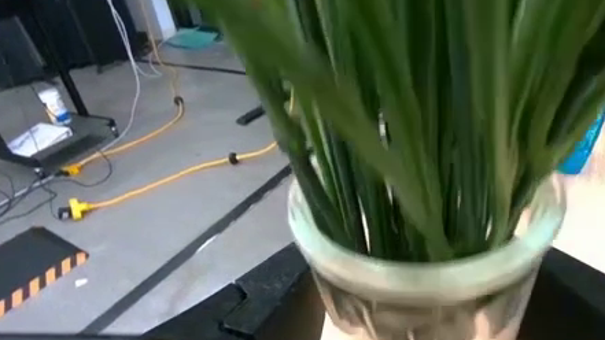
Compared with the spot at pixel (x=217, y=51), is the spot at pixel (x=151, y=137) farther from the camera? no
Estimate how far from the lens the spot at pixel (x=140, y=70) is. around 4.14m
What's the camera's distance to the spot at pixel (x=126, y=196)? around 2.43m
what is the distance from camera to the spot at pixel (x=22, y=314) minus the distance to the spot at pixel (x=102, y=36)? around -2.04m
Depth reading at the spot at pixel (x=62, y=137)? around 2.86m
